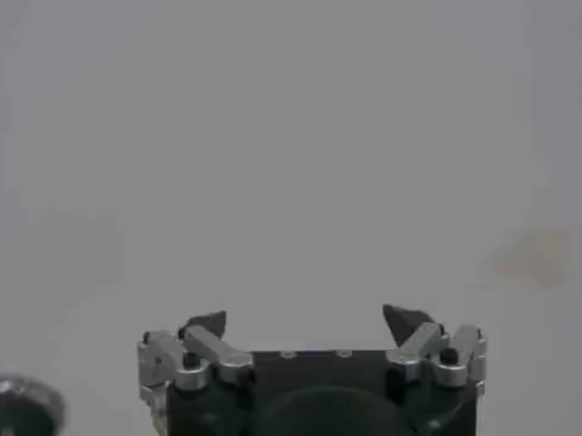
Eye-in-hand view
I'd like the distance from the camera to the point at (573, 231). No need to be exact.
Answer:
around 49cm
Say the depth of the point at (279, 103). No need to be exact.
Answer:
around 46cm
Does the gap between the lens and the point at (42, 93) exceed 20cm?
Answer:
yes
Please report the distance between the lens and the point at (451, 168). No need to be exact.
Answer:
around 48cm
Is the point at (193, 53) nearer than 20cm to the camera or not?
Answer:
no
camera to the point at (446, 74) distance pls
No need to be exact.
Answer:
around 47cm
